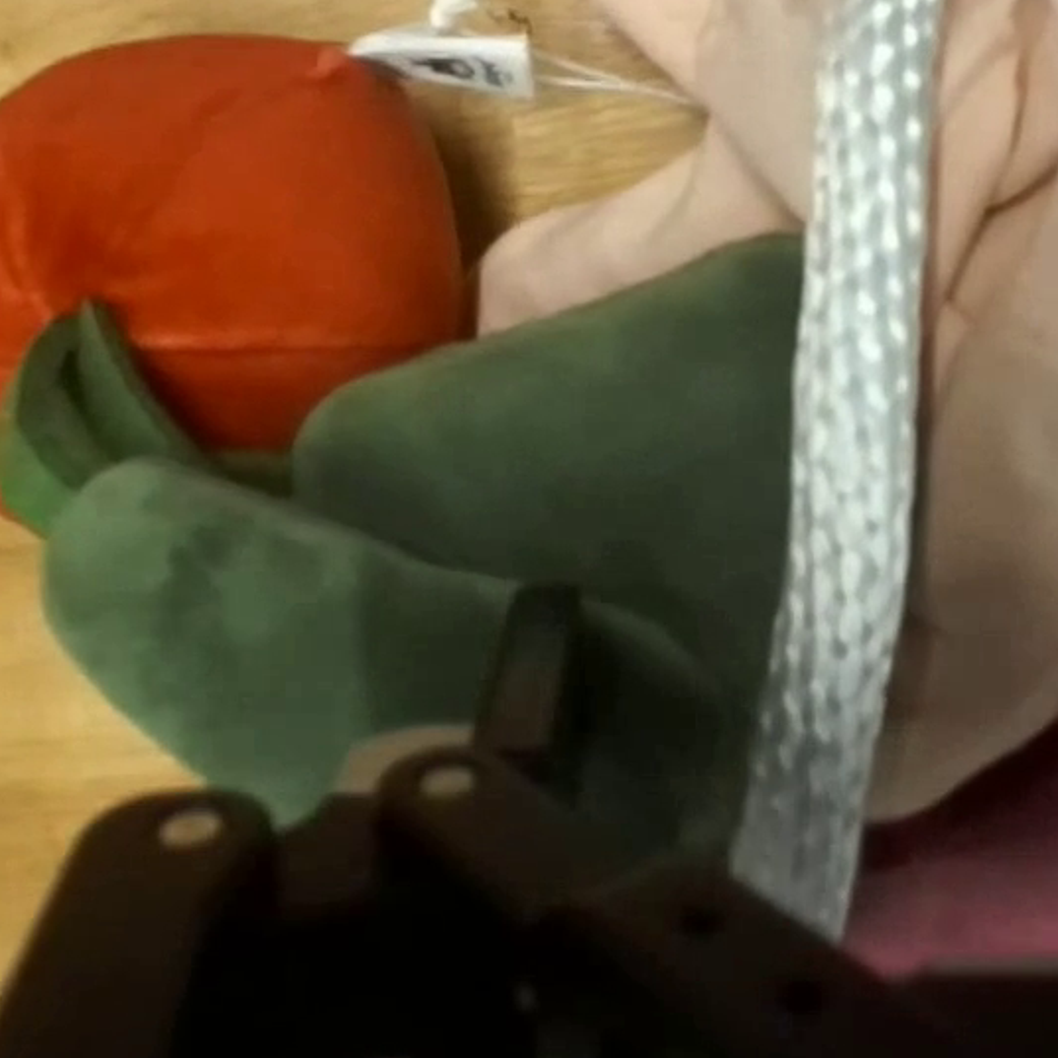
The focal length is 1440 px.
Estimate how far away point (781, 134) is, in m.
0.174
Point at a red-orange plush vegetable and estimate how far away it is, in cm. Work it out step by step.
Position in the image: (199, 190)
Endpoints: (140, 44), (210, 446)
Apparent size = √((210 − 140)² + (446 − 44)²) = 408 px
Physical size ≈ 5.9 cm
Depth = focal length × physical size ÷ apparent size = 1440 × 5.9 ÷ 408 = 20.8 cm
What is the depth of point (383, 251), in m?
0.204
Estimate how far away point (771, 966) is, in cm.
8.7
